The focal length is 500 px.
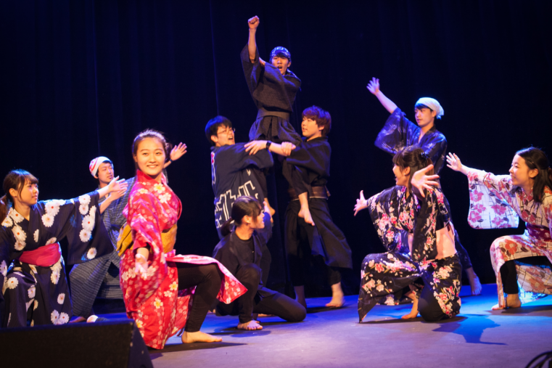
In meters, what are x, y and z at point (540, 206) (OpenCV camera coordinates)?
(1.61, 0.14, 3.02)

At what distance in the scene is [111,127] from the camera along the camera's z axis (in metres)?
4.51

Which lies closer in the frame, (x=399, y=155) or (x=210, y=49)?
(x=399, y=155)

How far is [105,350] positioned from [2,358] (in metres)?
0.27

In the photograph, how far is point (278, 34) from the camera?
4.59 meters

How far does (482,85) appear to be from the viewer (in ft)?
15.0

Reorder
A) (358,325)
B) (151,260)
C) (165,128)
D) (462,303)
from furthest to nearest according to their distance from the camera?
(165,128) → (462,303) → (358,325) → (151,260)

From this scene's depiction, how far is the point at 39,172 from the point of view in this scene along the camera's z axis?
14.6ft

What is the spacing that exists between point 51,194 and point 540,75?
4.50m

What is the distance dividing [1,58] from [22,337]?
3957 millimetres

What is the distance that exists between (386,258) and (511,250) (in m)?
0.83

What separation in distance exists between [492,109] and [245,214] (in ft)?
8.94

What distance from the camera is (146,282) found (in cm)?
231

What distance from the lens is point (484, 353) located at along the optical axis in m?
1.94

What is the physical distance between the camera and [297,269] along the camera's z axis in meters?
3.70

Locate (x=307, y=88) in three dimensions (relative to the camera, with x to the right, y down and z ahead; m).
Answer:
(0.30, -0.88, 4.66)

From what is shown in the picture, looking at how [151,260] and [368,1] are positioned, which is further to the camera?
[368,1]

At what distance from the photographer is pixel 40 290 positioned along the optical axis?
315 cm

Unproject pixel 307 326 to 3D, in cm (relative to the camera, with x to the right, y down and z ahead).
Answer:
(18, 82, 291)

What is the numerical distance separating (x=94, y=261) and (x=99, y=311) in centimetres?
74

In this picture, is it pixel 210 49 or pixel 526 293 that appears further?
pixel 210 49

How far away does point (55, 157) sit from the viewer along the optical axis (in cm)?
448

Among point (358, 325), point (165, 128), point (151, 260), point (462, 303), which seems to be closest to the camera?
point (151, 260)
